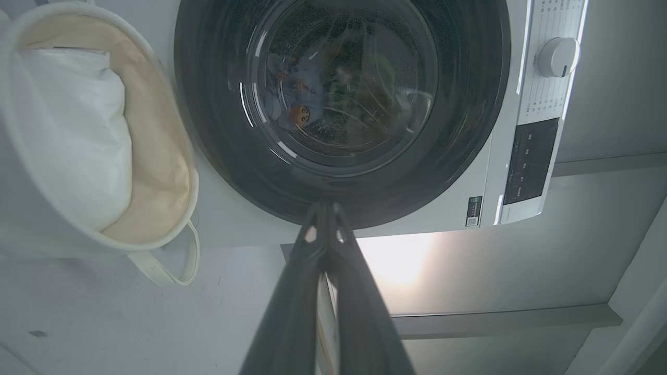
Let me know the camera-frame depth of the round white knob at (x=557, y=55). That's 396 mm.
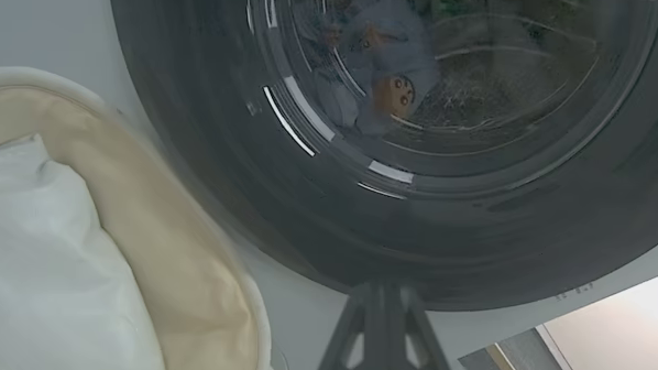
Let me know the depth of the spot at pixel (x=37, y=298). That's 490 mm.
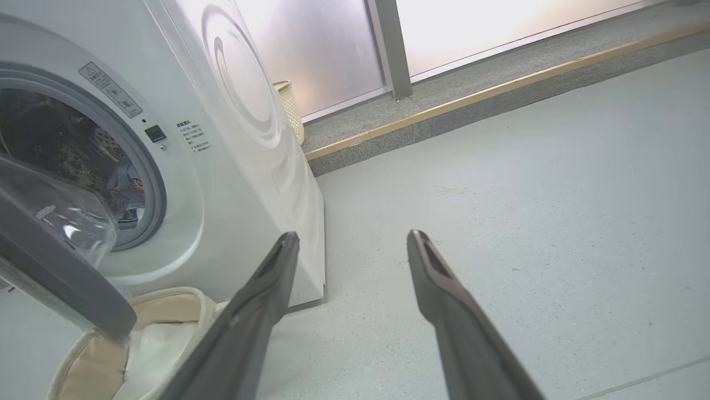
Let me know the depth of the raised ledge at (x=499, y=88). That's 1132 mm.
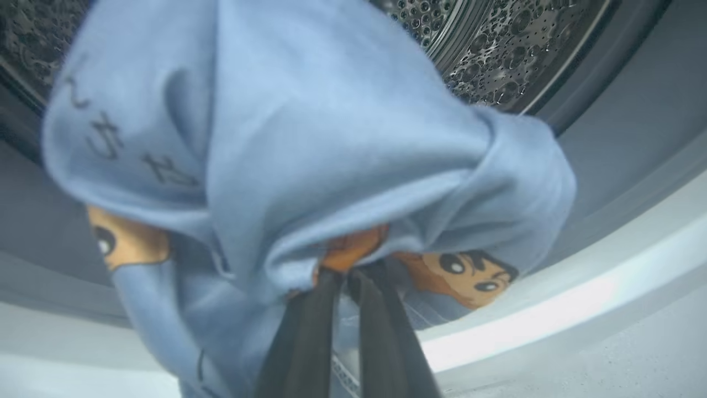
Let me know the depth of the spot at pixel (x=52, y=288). That's 111 mm.
